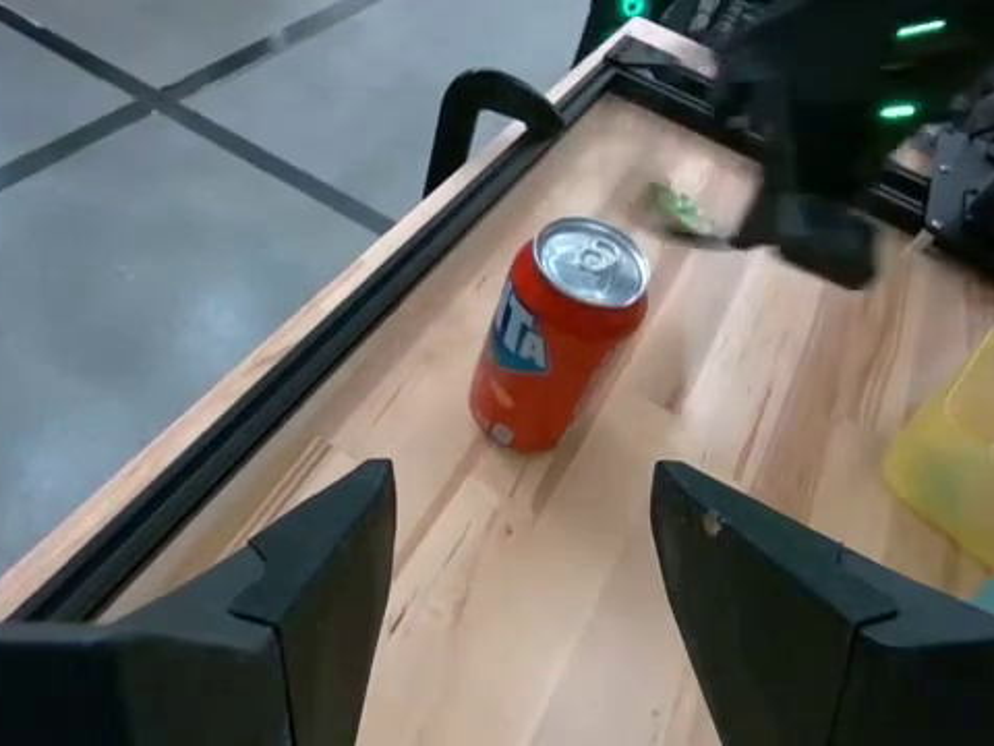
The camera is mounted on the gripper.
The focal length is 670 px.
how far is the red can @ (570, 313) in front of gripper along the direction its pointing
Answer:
7.5 inches
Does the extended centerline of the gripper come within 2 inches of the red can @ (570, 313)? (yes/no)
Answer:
yes
